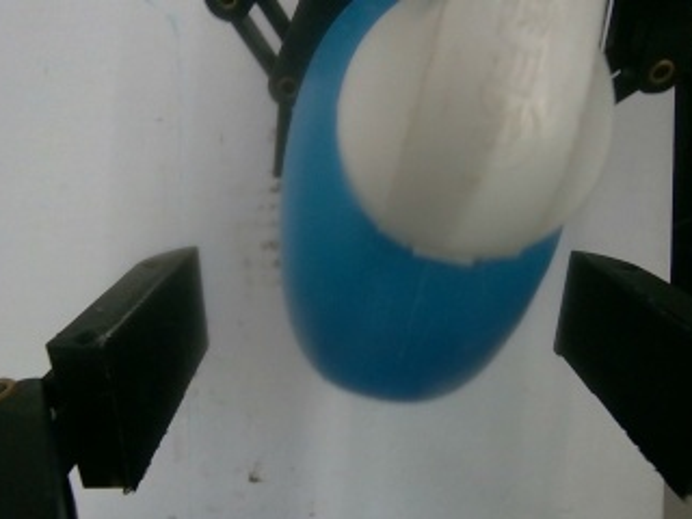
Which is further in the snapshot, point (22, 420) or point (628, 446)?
point (628, 446)

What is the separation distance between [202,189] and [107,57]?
98 mm

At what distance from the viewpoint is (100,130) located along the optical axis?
28.0cm

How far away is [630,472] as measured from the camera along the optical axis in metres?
0.296

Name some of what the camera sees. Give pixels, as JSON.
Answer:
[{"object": "cap", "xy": [476, 120]}]

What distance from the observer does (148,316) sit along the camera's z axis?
80 mm

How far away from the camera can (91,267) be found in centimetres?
28.3

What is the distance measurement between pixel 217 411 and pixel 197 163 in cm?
15.3

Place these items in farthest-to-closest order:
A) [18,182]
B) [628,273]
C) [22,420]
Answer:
[18,182], [628,273], [22,420]

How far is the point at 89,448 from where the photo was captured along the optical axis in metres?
0.071

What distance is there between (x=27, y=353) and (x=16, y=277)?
0.047 metres

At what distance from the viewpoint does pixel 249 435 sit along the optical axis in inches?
11.34

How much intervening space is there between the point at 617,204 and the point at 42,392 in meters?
0.308

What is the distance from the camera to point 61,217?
281 millimetres

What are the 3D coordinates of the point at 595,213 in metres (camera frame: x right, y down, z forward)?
(0.151, -0.028, 0.287)

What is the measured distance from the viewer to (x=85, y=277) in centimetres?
28.3

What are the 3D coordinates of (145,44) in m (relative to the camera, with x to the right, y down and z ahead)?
(-0.121, -0.130, 0.278)

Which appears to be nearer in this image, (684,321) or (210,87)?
(684,321)
